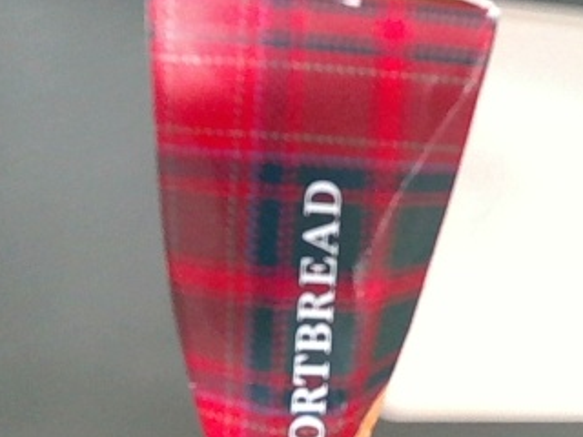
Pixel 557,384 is 0 mm above the table.
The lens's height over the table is 419 mm.
